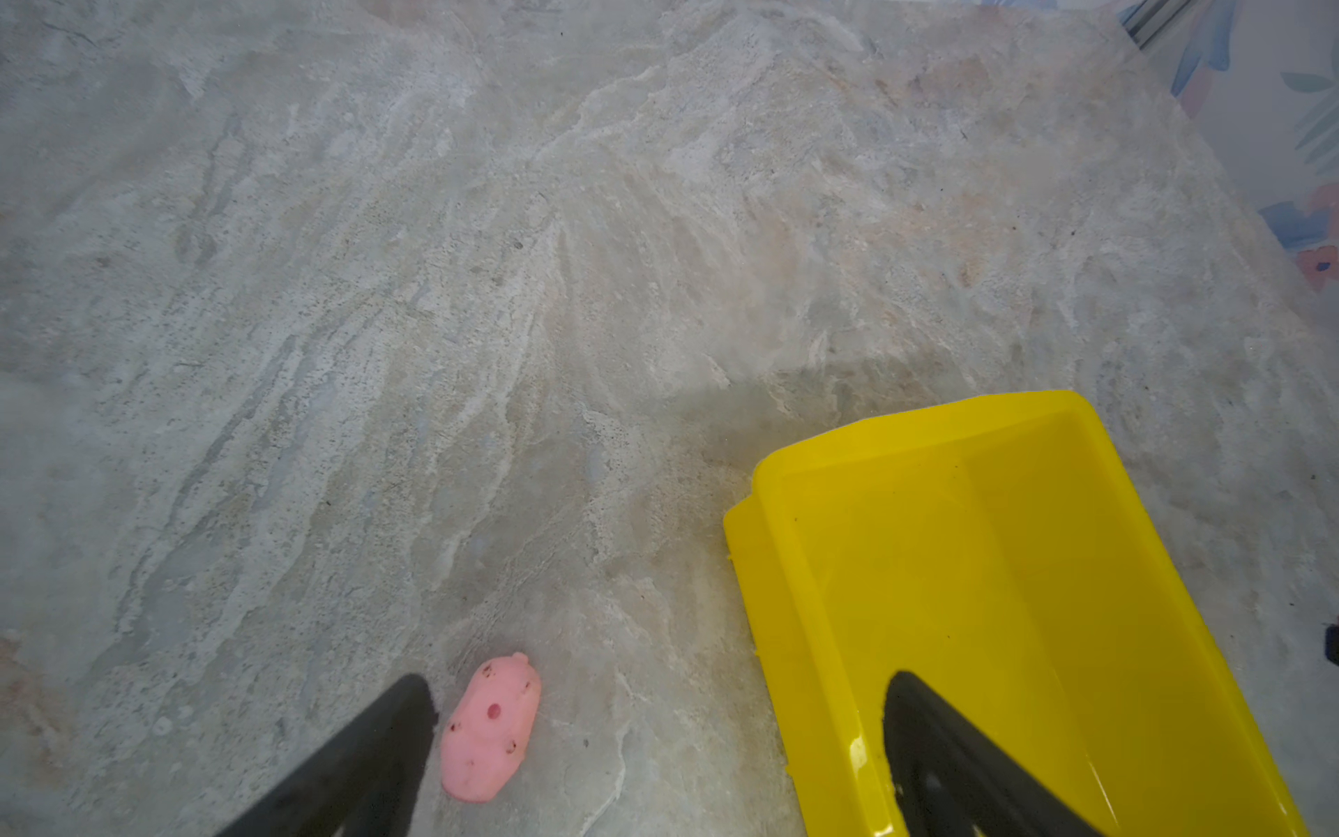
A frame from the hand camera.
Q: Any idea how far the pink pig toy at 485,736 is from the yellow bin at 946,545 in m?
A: about 0.242 m
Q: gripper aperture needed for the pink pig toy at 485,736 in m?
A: about 0.029 m
